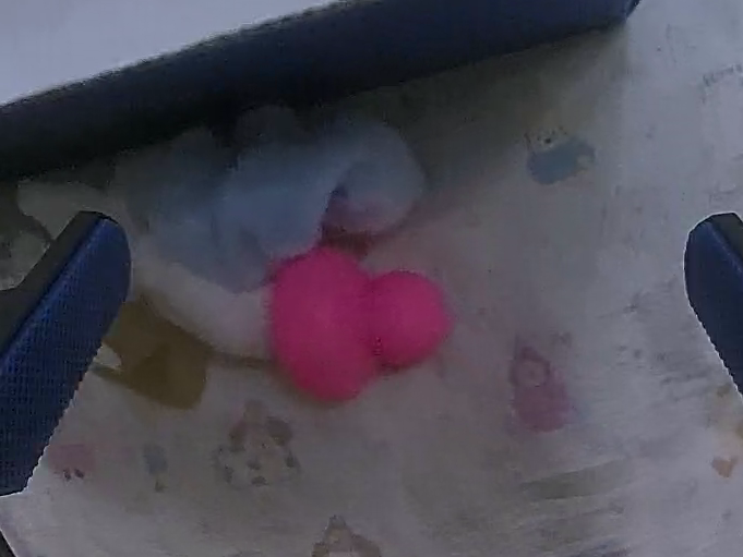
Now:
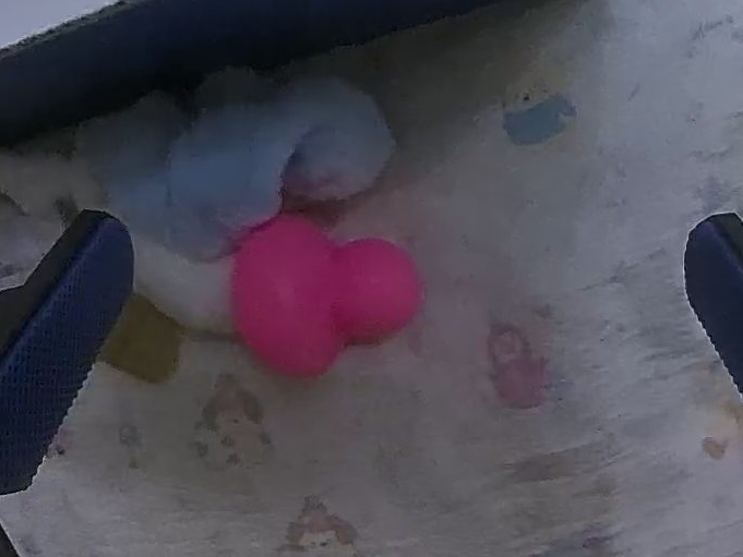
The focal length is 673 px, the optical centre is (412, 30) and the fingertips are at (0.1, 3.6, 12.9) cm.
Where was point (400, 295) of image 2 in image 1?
[429, 324]
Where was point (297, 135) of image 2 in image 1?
[337, 172]
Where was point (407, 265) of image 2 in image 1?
[435, 295]
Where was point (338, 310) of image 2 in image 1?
[369, 338]
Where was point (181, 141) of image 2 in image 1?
[225, 176]
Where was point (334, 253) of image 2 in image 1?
[367, 284]
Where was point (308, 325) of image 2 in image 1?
[340, 353]
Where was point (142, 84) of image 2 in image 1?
[184, 120]
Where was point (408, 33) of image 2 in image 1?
[438, 76]
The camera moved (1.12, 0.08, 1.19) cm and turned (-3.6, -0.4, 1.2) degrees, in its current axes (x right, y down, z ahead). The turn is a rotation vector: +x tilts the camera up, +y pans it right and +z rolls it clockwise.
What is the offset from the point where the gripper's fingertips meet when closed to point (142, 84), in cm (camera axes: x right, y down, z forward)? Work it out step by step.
In image 1: (184, 120)
Lens distortion: too large to triangulate
Depth: about 17.3 cm
Right of the camera: about -7.4 cm
Down from the camera: about 1.5 cm
Offset = (right, down, depth) - fingertips = (-7.4, 1.5, 17.3) - (0.1, 3.6, 12.9) = (-7.5, -2.1, 4.4) cm
Would the fingertips close on that exact spot? no
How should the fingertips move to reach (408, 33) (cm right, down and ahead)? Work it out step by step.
In image 1: (438, 76)
Lens distortion: small
Corrected for the turn = (438, 76) rotated by (3.6, 0.4, -1.2) degrees = (443, 33)
Parallax in x = 443 - 408 = 35 px
Pixels from centre = 443 - 412 = 31 px
Depth = (focal length * move right - pixels from centre * move ahead) / parallax = (673 * 1.12 - 31 * 1.19) / 35 = (753.76 - 36.89) / 35 = 716.87 / 35 = 20.5 cm
Right of the camera = (x - centre x) * depth / focal length = (408 - 412) * 20.5 / 673 = -0.1 cm
Down from the camera = (y - centre y) * depth / focal length = (33 - 30) * 20.5 / 673 = 0.1 cm
Offset = (right, down, depth) - fingertips = (-0.1, 0.1, 20.5) - (0.1, 3.6, 12.9) = (-0.2, -3.5, 7.6) cm
Would the fingertips close on that exact spot? no
